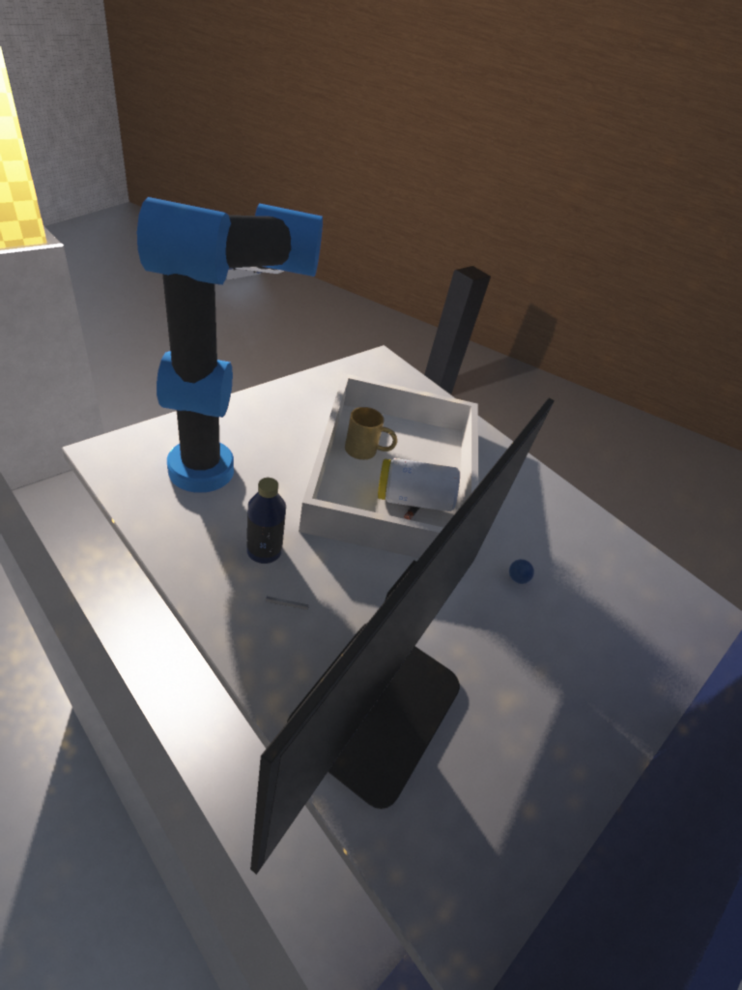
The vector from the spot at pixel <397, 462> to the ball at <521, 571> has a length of eleven inches.
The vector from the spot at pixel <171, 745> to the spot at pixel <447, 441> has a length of forty-five inches.
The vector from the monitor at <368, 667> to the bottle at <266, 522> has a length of sixteen inches.
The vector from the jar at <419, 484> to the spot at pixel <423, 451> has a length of eight inches.
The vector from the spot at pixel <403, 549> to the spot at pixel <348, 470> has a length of nine inches.
